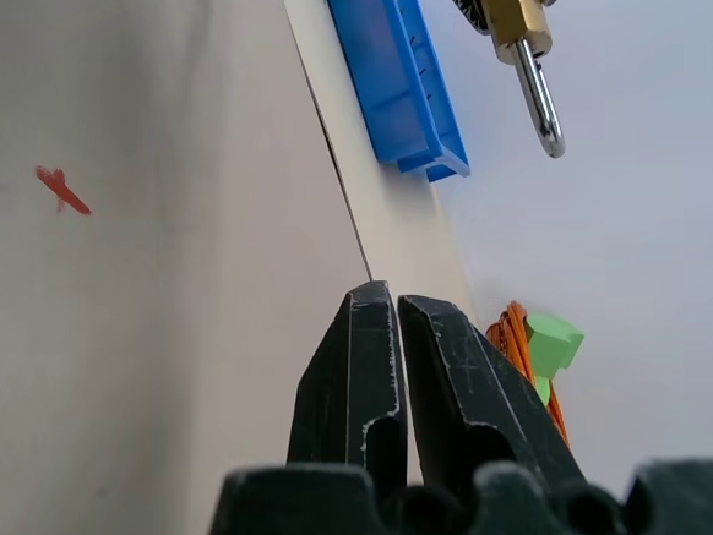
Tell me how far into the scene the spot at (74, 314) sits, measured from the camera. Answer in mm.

The depth is 118 mm.

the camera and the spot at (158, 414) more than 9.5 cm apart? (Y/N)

Y.

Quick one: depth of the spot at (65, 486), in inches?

Estimated at 4.1 in.

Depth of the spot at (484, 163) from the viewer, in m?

Maybe 0.656 m.

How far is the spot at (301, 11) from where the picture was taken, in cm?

The spot at (301, 11) sits about 36.3 cm away.

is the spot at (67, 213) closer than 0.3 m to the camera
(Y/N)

Y.

